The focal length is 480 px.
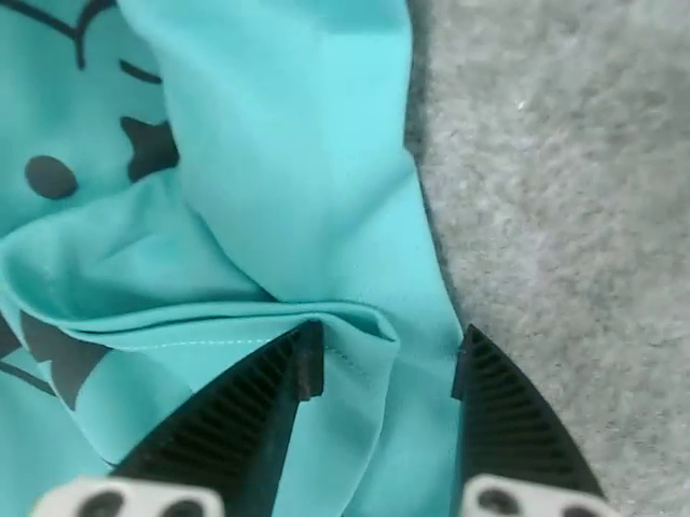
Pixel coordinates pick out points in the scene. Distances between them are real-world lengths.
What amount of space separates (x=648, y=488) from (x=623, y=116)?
132mm

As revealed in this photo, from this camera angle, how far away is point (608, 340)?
0.456 ft

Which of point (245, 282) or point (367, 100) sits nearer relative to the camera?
point (367, 100)

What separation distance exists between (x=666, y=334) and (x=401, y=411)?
0.257 feet

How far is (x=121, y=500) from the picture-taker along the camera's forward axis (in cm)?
7.2

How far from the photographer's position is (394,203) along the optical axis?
114mm

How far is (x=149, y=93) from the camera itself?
0.366 ft

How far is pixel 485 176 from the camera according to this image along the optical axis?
11.8 centimetres

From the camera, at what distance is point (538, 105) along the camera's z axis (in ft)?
0.359

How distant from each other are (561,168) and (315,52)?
2.49 inches

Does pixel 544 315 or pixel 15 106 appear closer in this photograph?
pixel 15 106

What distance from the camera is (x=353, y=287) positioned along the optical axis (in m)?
0.126

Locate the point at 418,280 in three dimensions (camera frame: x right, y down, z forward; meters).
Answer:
(0.016, 0.005, 0.123)

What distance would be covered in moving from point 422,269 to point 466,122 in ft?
0.120

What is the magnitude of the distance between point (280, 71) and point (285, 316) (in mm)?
62

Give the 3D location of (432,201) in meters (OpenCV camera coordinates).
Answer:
(0.019, -0.014, 0.121)

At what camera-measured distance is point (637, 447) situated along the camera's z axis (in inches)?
6.23

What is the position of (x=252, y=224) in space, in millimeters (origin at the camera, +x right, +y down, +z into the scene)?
(-26, -9, 122)

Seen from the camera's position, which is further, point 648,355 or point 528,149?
point 648,355

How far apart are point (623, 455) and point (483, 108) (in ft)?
0.411

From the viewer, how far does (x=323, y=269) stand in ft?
0.411
